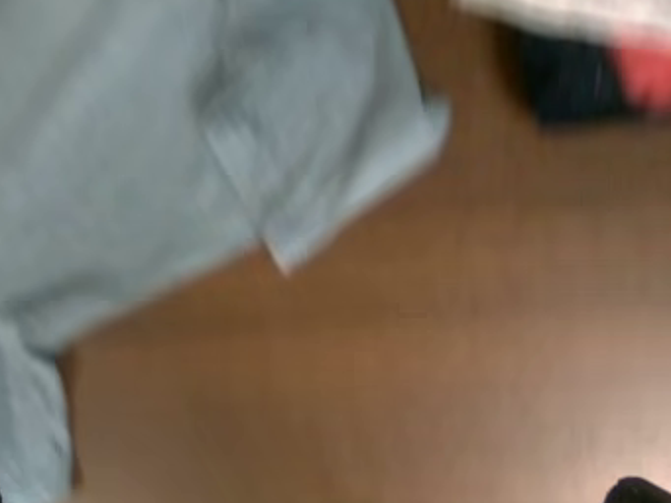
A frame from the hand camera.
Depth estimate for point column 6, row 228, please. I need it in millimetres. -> ~421 mm
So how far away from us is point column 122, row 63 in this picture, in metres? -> ~0.403 m
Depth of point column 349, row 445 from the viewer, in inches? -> ~16.2 in
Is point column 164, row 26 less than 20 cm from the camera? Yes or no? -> no
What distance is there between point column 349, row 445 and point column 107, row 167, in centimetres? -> ~23.9 cm
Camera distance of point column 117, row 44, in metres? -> ~0.402 m
